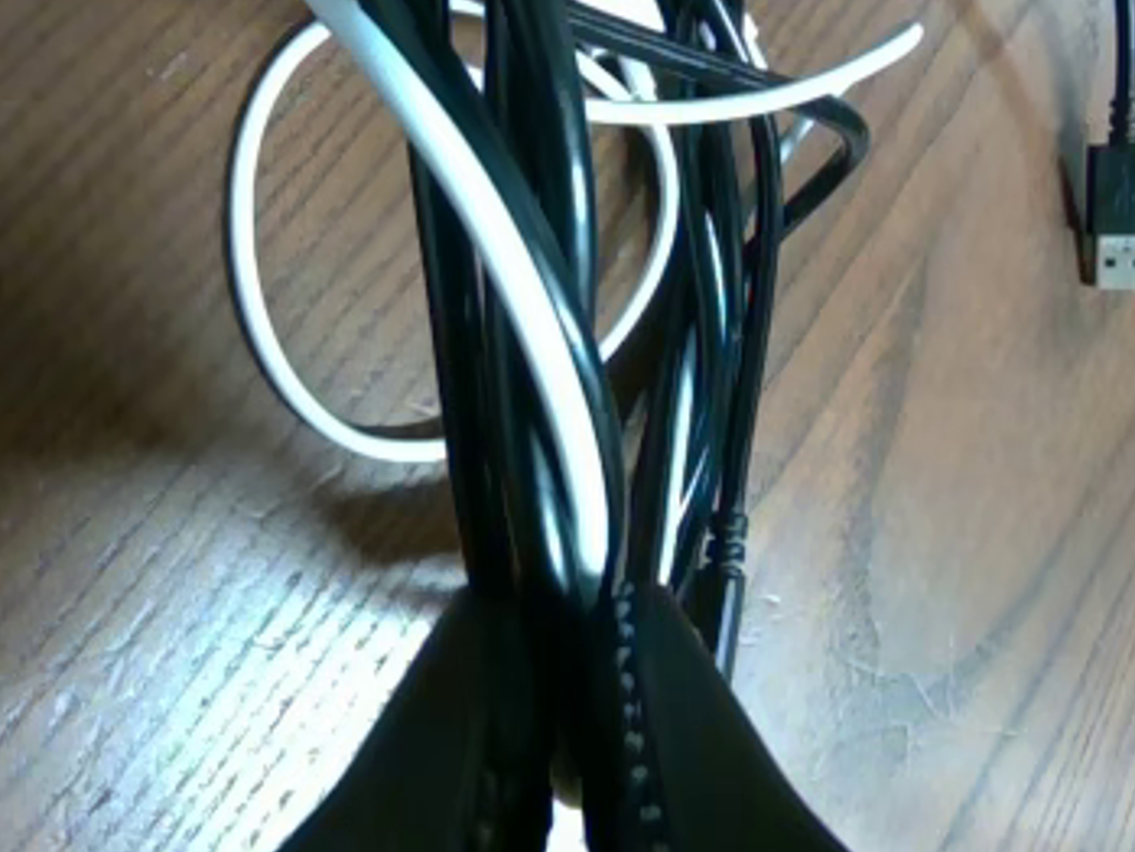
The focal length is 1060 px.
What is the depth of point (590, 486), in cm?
8.6
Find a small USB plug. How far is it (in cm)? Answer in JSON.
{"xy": [1120, 160], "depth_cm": 24.0}
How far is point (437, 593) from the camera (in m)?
0.159
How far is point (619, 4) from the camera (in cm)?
17.2
